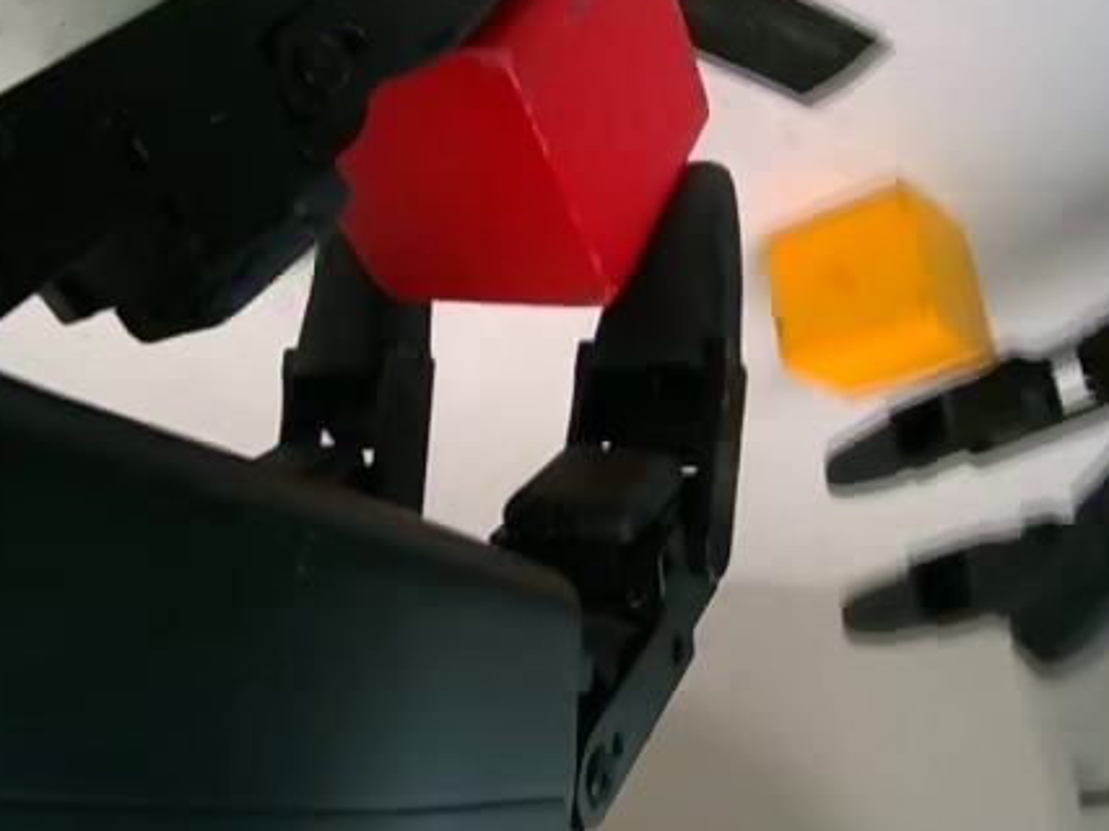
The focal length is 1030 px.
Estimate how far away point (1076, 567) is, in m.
0.257
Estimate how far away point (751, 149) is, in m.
0.282
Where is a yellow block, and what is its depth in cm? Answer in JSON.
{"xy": [876, 276], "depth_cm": 29.6}
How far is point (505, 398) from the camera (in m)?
0.458
